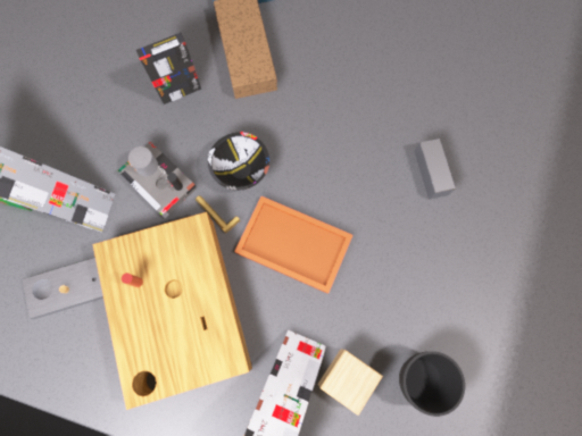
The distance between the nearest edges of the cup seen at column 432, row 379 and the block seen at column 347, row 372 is 22 mm.
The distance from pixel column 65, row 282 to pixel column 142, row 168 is 179 mm.
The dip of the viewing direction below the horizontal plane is 76 degrees.
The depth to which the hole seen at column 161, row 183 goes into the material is 5 mm.
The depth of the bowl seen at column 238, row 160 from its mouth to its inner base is 35 mm.
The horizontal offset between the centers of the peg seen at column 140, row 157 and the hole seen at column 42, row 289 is 210 mm.
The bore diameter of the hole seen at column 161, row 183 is 16 mm.
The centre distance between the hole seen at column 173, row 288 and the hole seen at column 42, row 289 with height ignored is 181 mm.
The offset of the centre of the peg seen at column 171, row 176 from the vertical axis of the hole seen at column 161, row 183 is 24 mm.
